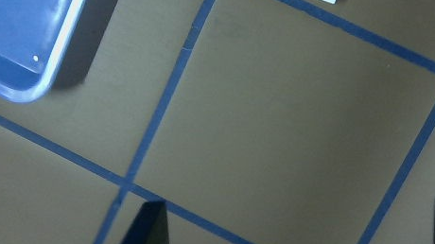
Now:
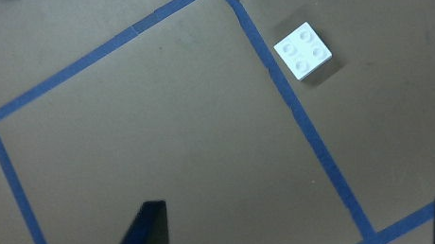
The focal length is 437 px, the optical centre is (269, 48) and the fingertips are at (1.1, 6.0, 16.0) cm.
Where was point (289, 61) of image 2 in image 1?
out of view
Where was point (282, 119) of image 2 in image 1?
[338, 39]
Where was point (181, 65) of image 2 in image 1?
[241, 49]
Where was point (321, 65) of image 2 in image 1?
out of view
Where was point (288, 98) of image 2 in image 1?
[333, 21]
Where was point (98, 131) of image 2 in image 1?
[215, 133]
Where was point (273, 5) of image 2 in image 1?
out of view
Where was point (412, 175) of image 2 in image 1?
out of view
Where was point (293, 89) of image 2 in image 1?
[332, 12]
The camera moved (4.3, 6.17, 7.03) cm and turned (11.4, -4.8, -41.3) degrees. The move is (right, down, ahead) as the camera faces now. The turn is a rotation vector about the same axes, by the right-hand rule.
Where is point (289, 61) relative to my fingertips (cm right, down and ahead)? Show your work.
Same point in image 1: out of view, so can't triangulate
Estimated depth ≈ 32.0 cm
Right of the camera = (x − centre x) × depth ÷ focal length = (289 − 269) × 32.0 ÷ 437 = 1.5 cm
Down from the camera = (y − centre y) × depth ÷ focal length = (61 − 48) × 32.0 ÷ 437 = 1.0 cm
From the fingertips = (right, down, depth) − fingertips = (1.5, 1.0, 32.0) − (1.1, 6.0, 16.0) = (0.4, -5.0, 16.0) cm
Between the fingers? no
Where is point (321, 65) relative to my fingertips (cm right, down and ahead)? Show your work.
Same point in image 1: out of view, so can't triangulate
Estimated depth ≈ 32.3 cm
Right of the camera = (x − centre x) × depth ÷ focal length = (321 − 269) × 32.3 ÷ 437 = 3.8 cm
Down from the camera = (y − centre y) × depth ÷ focal length = (65 − 48) × 32.3 ÷ 437 = 1.3 cm
From the fingertips = (right, down, depth) − fingertips = (3.8, 1.3, 32.3) − (1.1, 6.0, 16.0) = (2.7, -4.7, 16.3) cm
Between the fingers? no
